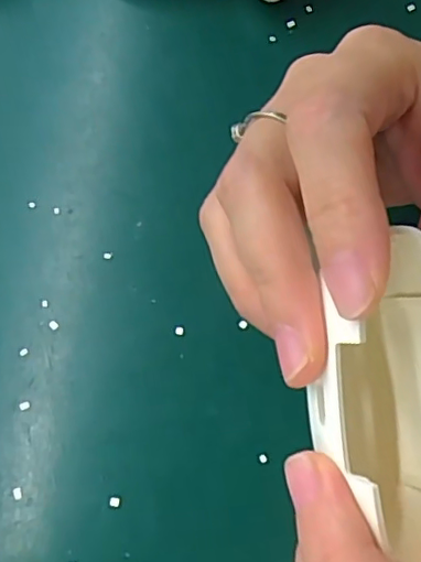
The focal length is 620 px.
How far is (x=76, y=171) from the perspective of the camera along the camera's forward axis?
0.244 m

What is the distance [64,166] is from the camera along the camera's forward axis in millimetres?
245

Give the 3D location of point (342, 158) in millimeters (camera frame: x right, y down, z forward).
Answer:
(25, -24, 116)

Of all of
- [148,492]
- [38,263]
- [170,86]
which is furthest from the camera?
[170,86]

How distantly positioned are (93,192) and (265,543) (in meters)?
0.137

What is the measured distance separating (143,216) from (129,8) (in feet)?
0.341

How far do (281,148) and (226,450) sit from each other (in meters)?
0.111

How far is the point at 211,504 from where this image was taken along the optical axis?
8.11 inches

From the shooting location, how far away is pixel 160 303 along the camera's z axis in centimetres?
22.6

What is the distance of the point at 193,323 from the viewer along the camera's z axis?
0.730 feet

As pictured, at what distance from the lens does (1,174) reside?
0.810ft

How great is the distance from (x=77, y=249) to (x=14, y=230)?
0.087 ft

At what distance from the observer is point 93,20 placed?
264 mm

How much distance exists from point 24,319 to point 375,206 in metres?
0.152

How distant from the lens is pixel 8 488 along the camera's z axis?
0.212 m

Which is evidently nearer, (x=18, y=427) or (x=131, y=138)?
(x=18, y=427)

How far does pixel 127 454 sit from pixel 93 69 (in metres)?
0.155

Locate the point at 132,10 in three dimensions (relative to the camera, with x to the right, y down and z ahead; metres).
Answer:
(-0.035, -0.121, 0.267)

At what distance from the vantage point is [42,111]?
254 millimetres

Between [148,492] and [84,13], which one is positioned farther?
[84,13]

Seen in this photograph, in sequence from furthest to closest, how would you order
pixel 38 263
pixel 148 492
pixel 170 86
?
pixel 170 86 > pixel 38 263 > pixel 148 492

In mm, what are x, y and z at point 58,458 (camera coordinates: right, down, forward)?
(-49, 57, 213)

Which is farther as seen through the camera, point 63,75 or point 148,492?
point 63,75
